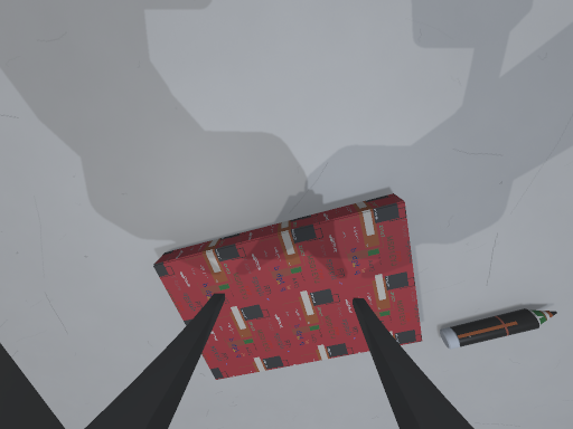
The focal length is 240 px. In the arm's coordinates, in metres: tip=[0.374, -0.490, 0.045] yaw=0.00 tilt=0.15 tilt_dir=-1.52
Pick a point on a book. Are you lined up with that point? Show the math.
Book: at (299, 286)
Spot straight below the gripper: (288, 278)
Offset right in the picture ~ 0.008 m
Offset up in the picture ~ -0.007 m
Picture right, in the arm's axes = (cos(yaw), sin(yaw)) = (cos(0.00), sin(0.00)) = (1.000, 0.000)
Picture up, in the arm's axes = (-sin(yaw), cos(yaw)) = (0.000, 1.000)
Move = offset right * picture right + offset up * picture up = 0.008 * (1.000, 0.000) + (-0.007) * (0.000, 1.000) = (0.008, -0.007) m
New position = tip + move = (0.374, -0.490) + (0.008, -0.007) = (0.382, -0.497) m
Distance to move = sqrt(0.008**2 + (-0.007)**2) = 0.011 m
Lined up (within 0.02 m)? 0.011 < 0.02, so yes
